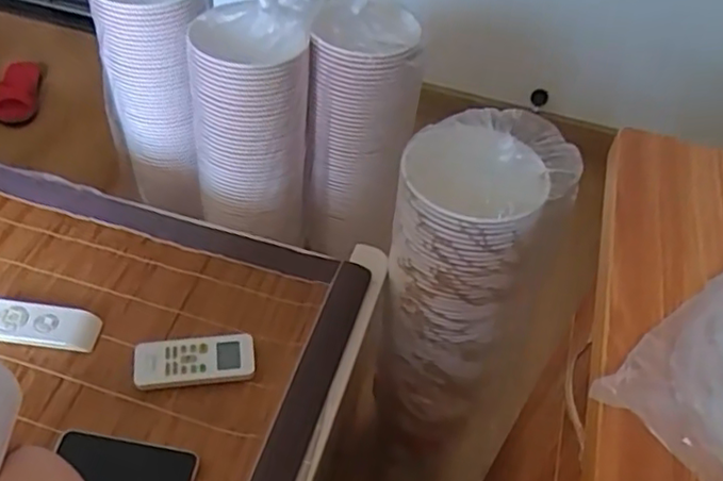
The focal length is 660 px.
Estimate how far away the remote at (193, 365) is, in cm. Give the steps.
Endpoints: (133, 367), (255, 355)
Actual span ≈ 13.6 cm
Span in pixels = sqrt((255 - 133)^2 + (367 - 355)^2) = 123 px
Distance = focal length * actual span / span in pixels = 660 * 13.6 / 123 = 73.0 cm
